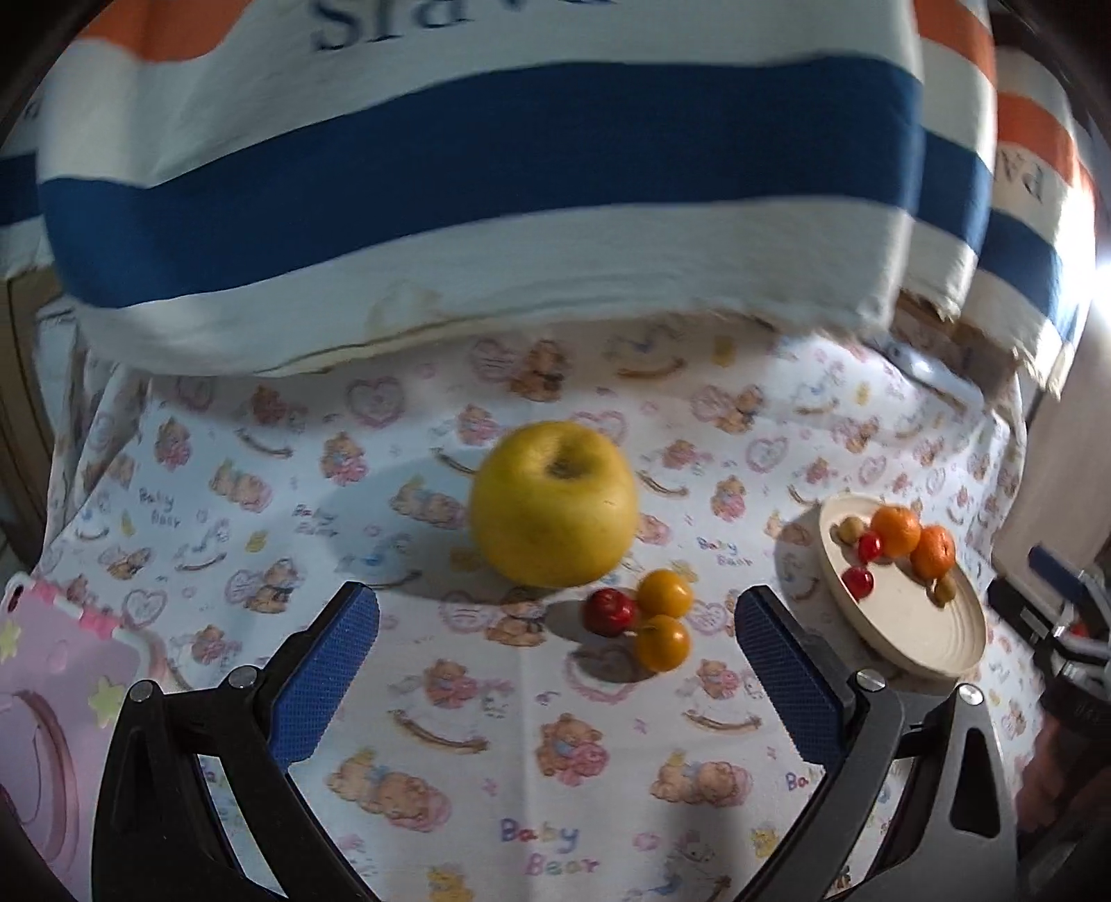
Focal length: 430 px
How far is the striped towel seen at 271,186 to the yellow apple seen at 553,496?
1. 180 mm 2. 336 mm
1. 180 mm
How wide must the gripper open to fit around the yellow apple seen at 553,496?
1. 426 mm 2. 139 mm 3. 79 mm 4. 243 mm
3. 79 mm
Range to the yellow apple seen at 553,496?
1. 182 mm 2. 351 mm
1. 182 mm
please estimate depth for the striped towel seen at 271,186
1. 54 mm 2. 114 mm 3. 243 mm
2. 114 mm
